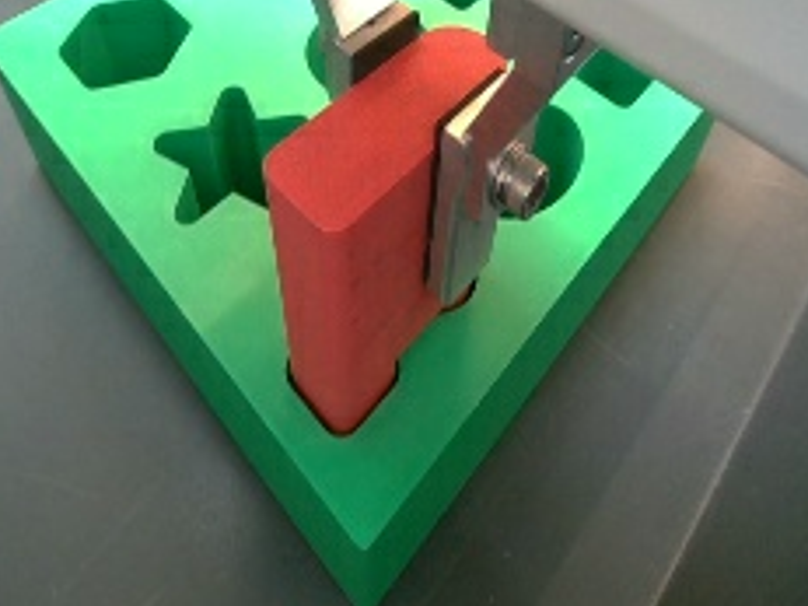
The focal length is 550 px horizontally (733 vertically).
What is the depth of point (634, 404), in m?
0.209
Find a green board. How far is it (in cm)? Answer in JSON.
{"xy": [152, 92], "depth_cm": 21.4}
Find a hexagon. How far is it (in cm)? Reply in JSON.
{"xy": [124, 40], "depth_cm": 25.8}
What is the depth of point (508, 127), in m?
0.113
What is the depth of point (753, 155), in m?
0.273
